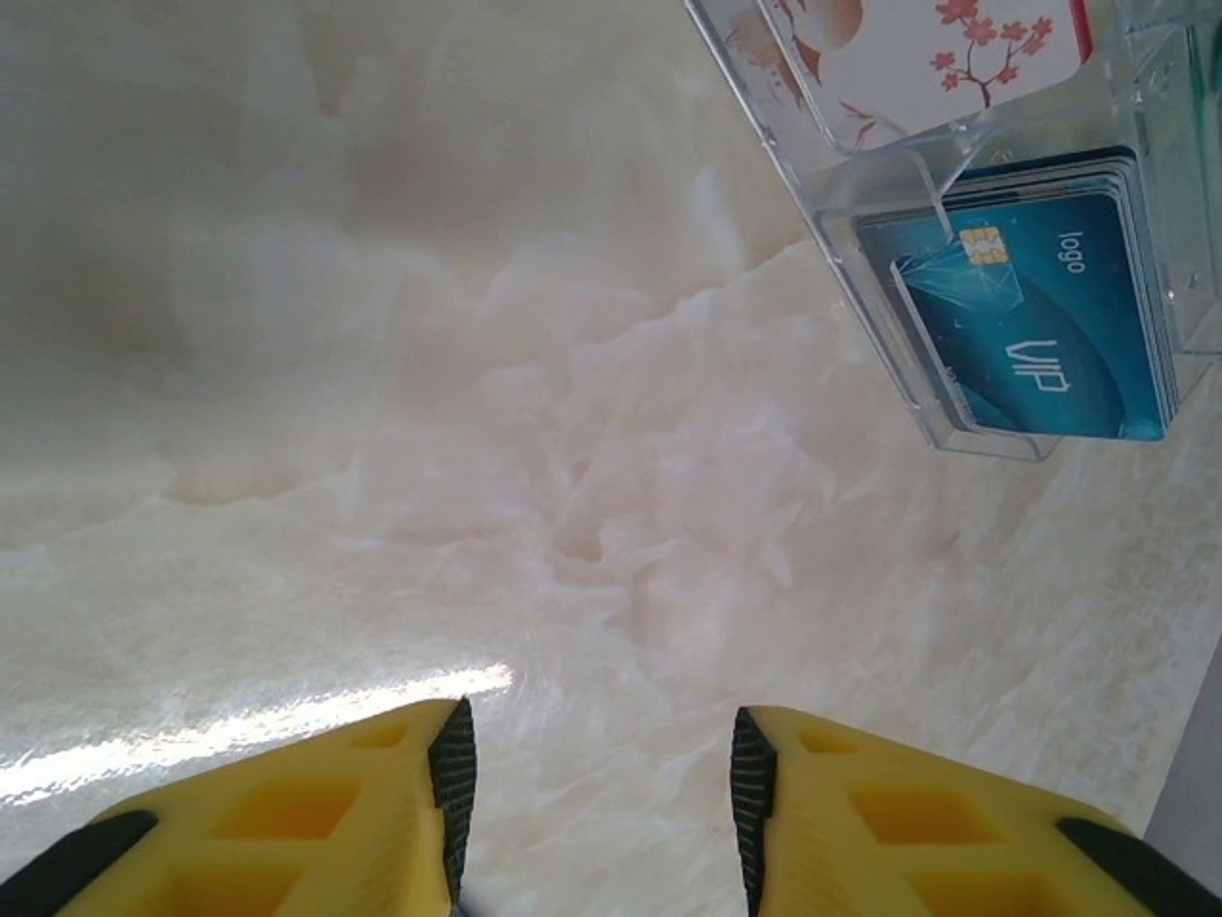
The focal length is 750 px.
1. Edge to edge, how wide is the blue card? [centimeters]
approx. 5.5 cm
